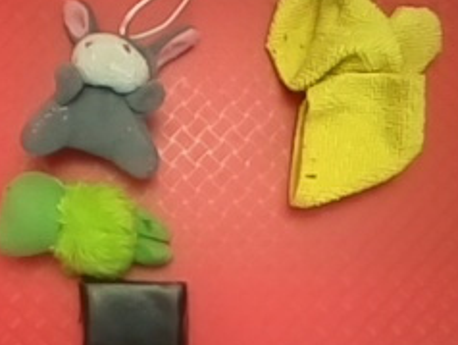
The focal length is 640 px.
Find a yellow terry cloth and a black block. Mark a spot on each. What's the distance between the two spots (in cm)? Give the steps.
Yellow terry cloth: pixel (353, 99), depth ≈ 25.4 cm
Black block: pixel (131, 330), depth ≈ 26.0 cm
Gap across the image ≈ 12.9 cm
Depth gap = 26.0 - 25.4 = 0.6 cm
Straight-line distance = sqrt(gap across the image^2 + depth gap^2) = sqrt(12.9^2 + 0.6^2) = 12.9 cm
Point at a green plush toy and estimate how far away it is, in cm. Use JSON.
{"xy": [77, 226], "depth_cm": 25.9}
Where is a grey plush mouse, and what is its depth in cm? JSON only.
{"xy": [102, 91], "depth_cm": 25.0}
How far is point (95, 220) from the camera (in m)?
0.258
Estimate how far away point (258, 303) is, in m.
0.275
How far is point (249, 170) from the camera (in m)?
0.279
